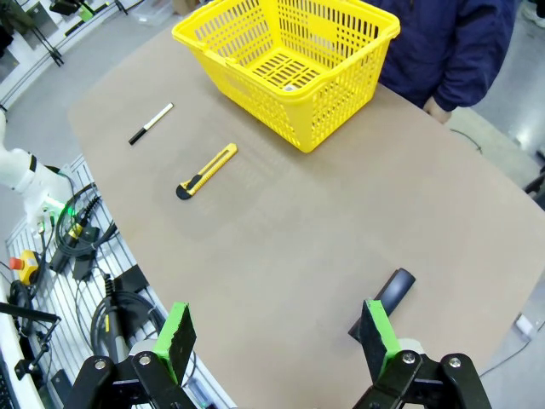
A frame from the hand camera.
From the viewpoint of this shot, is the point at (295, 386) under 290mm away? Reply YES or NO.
NO
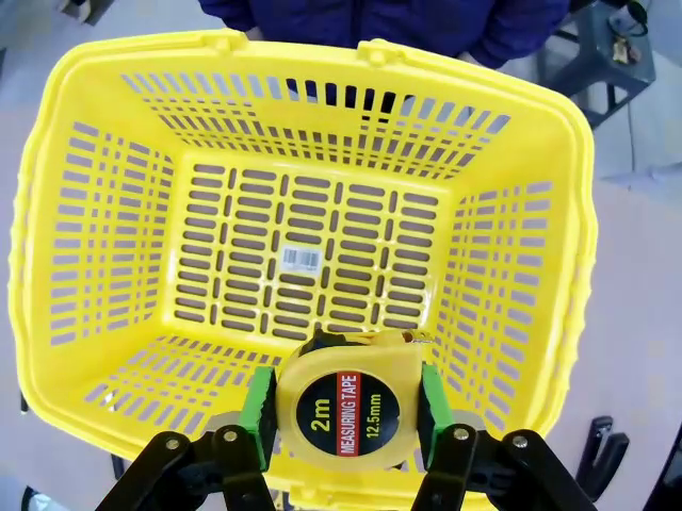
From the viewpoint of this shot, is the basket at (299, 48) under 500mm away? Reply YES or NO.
YES
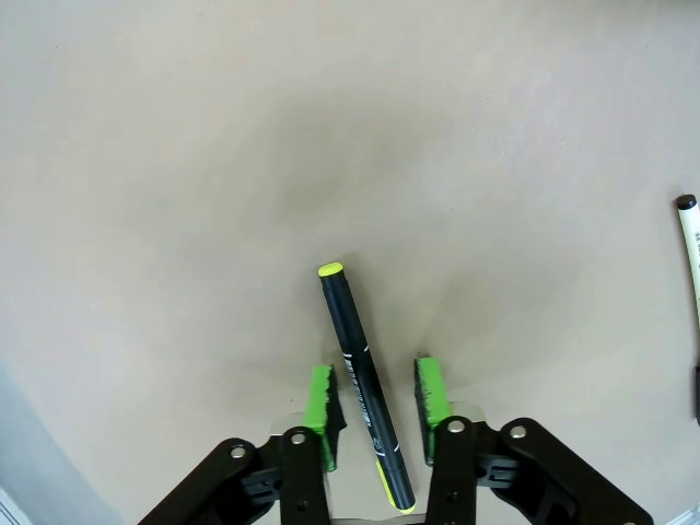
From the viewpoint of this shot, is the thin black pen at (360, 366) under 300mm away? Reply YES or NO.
YES
